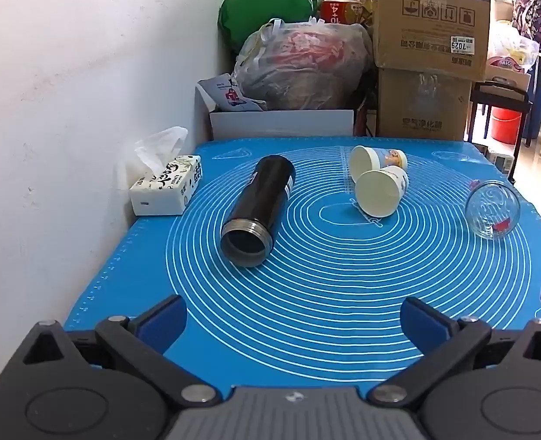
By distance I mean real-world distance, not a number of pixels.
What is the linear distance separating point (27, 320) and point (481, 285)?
0.530m

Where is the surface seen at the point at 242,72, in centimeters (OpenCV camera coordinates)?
(-8.0, -39.5, 81.1)

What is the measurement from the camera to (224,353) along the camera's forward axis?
289mm

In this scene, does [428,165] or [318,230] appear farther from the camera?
[428,165]

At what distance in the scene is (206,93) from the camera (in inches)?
30.88

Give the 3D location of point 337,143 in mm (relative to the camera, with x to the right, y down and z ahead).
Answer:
(152, -176, 718)

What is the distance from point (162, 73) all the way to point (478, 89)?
78.8 centimetres

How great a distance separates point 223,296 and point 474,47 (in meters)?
0.706

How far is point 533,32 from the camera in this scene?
1.371m

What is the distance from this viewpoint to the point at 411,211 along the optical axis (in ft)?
1.513

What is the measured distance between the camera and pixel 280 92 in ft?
2.522

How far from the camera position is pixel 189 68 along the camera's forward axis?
0.703 m

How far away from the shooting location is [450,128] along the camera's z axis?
73.1 cm

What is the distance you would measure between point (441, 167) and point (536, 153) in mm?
2043

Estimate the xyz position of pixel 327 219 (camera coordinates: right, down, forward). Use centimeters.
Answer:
(8.2, -0.1, 46.4)

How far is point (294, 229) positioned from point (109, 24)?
0.433 metres

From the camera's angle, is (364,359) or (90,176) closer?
(364,359)

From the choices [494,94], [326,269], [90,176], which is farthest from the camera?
[494,94]

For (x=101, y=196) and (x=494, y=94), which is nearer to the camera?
(x=101, y=196)

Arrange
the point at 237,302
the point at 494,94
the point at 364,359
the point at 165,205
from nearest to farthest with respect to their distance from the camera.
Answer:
the point at 364,359 < the point at 237,302 < the point at 165,205 < the point at 494,94

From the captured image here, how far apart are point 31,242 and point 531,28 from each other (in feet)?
8.737

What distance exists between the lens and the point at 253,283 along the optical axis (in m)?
0.366

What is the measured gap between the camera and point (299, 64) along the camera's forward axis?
2.459ft
